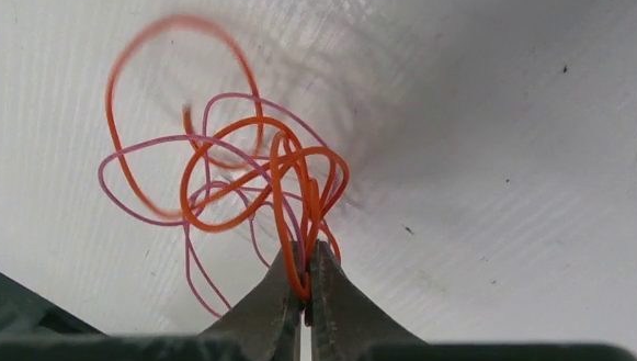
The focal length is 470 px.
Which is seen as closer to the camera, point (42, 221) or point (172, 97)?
point (172, 97)

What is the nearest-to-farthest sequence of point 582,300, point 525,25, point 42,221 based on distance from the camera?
point 525,25 → point 582,300 → point 42,221

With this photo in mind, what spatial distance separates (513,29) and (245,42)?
76 mm

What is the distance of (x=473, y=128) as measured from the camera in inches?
5.53

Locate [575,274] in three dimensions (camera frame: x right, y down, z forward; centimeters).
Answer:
(8.7, 3.2, 16.0)

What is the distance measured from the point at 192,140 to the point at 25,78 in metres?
0.069

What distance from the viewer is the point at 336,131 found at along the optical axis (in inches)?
6.04

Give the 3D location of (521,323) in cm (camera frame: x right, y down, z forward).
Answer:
(7.7, 5.4, 17.9)

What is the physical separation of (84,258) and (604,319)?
0.749ft

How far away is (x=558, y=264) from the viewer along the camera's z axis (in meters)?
0.159

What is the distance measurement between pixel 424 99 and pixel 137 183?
0.120m

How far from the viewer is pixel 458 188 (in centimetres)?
15.3

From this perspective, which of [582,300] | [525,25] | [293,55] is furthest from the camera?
[582,300]

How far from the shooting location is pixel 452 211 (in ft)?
0.521

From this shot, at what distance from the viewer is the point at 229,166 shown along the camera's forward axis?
172 millimetres

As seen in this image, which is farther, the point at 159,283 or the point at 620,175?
the point at 159,283

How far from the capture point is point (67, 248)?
23.2 cm

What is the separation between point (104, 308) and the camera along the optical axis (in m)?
0.255

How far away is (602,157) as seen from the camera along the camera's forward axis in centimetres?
13.5

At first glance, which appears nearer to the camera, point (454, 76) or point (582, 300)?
point (454, 76)

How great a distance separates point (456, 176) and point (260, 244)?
8.4 centimetres

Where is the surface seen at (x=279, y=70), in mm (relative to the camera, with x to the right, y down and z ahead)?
(-12, -34, 147)
